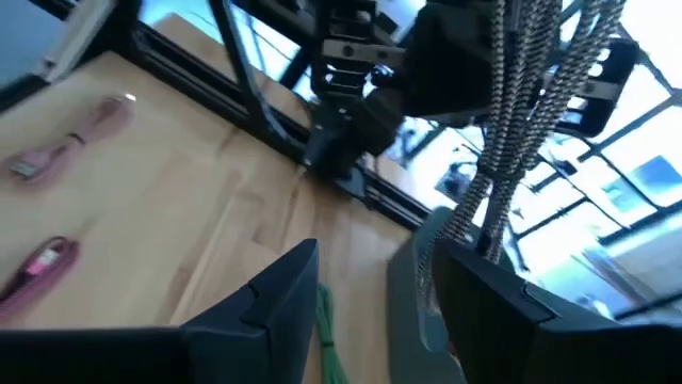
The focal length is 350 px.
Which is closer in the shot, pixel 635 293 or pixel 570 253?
pixel 635 293

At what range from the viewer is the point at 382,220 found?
616 mm

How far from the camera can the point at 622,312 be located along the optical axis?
311.2cm

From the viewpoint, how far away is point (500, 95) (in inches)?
4.64

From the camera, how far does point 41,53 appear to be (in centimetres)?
39.7

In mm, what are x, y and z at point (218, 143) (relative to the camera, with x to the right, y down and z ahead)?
(-180, -70, 487)

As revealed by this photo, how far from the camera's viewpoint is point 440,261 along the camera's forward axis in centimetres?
9.8

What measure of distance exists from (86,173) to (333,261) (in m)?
0.305

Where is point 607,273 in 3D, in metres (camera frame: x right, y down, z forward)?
(2.737, 0.841, 3.583)

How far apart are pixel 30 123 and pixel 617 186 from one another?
486.6 cm

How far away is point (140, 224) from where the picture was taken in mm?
353

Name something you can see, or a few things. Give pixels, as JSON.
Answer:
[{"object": "braided cable", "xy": [509, 117]}]

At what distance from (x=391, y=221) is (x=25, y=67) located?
54.0cm

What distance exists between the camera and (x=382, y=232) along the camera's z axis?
0.595m

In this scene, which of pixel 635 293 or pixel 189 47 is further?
pixel 635 293

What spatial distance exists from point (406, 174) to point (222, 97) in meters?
0.402

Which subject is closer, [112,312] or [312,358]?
[112,312]

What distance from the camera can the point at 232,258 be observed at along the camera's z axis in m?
0.395
